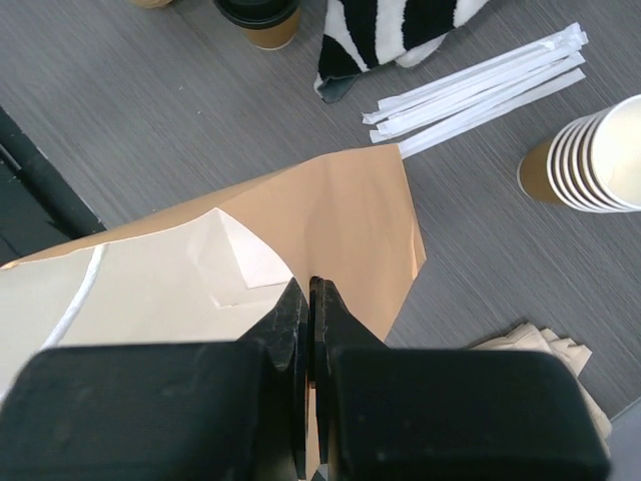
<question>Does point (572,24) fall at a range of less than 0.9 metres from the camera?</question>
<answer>Yes.</answer>
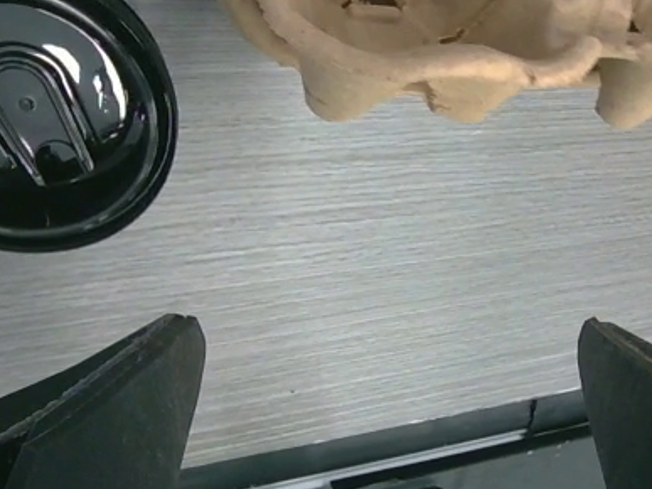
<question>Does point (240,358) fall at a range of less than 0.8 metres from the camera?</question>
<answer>Yes.</answer>
